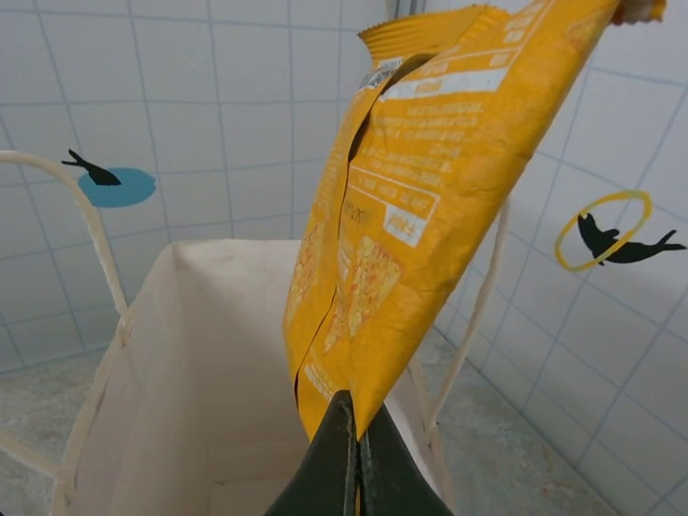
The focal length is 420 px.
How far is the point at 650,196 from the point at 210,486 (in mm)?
455

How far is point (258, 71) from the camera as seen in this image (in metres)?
0.509

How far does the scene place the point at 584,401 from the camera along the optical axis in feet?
1.452

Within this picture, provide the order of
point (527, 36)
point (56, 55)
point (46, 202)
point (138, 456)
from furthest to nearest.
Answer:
point (46, 202) > point (56, 55) > point (138, 456) > point (527, 36)

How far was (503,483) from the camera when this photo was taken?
0.425 metres

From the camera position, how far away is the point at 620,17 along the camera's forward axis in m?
0.060

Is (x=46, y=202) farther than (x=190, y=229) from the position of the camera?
No

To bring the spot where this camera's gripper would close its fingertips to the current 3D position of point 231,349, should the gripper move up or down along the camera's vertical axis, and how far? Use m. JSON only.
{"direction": "down", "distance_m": 0.031}

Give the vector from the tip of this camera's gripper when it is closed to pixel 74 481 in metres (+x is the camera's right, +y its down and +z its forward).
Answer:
(-0.095, 0.041, 0.046)

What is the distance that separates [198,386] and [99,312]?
34.6 centimetres

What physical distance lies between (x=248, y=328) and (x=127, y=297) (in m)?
0.367

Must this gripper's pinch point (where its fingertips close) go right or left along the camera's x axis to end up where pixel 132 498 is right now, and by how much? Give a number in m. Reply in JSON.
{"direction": "left", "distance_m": 0.101}

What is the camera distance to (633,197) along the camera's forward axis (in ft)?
1.183

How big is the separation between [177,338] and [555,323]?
386 millimetres

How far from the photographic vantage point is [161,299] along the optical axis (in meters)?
0.238

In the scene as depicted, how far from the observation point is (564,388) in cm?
46.0

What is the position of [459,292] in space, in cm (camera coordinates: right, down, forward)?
(15.5, 4.8, 58.6)

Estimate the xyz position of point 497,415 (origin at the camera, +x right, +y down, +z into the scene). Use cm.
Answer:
(17.7, 18.6, 49.7)

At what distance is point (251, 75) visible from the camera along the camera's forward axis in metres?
0.507

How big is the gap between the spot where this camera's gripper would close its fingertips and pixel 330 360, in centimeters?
1.7

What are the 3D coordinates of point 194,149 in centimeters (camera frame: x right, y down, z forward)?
(-19.1, -13.5, 52.1)

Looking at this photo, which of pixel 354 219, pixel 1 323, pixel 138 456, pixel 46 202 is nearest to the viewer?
pixel 354 219

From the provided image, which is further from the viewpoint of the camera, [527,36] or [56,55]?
[56,55]

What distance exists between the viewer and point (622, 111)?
0.354 meters

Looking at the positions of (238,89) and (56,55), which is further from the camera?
(238,89)

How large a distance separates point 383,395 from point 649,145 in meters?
0.378

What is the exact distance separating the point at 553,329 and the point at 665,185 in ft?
0.615
